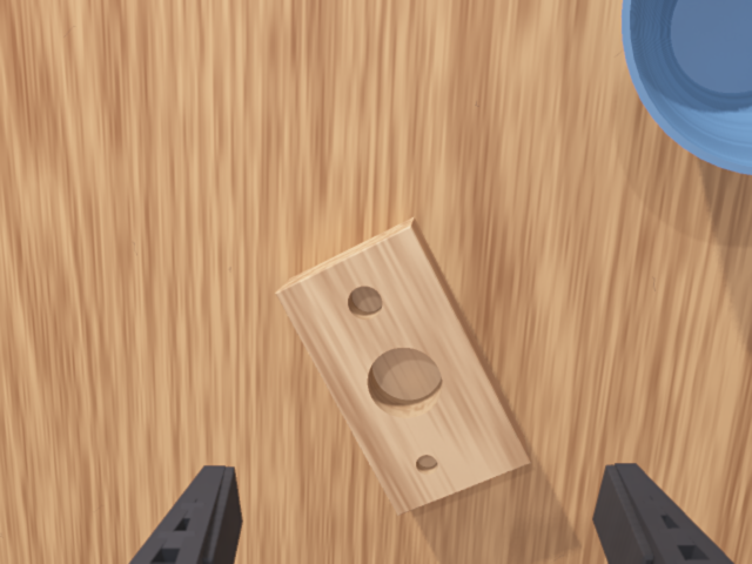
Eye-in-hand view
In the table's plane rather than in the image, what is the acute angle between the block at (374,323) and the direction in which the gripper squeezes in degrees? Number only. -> 63
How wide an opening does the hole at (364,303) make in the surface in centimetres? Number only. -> 1.2
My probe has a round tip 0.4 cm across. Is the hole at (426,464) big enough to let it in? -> Yes.
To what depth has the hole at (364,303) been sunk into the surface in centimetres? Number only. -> 1.0
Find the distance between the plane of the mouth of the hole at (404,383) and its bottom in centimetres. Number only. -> 1.6
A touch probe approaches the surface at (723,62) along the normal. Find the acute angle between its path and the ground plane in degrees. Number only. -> 90
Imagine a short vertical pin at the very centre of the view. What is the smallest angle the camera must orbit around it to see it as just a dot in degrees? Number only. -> 15
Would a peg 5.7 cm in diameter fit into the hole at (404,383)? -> No.
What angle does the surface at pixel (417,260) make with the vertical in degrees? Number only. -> 89
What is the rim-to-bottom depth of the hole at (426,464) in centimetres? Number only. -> 0.6
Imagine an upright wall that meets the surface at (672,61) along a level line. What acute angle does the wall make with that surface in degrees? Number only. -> 34
